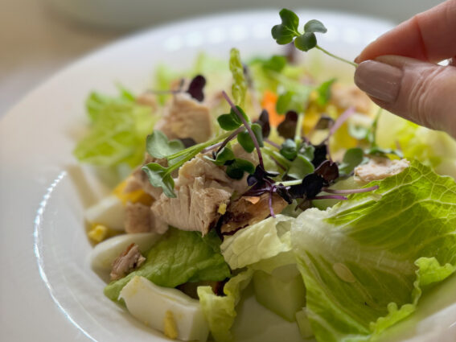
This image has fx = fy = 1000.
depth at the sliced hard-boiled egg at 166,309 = 39.3cm.
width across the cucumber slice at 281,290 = 2.4cm.
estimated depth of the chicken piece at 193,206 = 41.1cm.
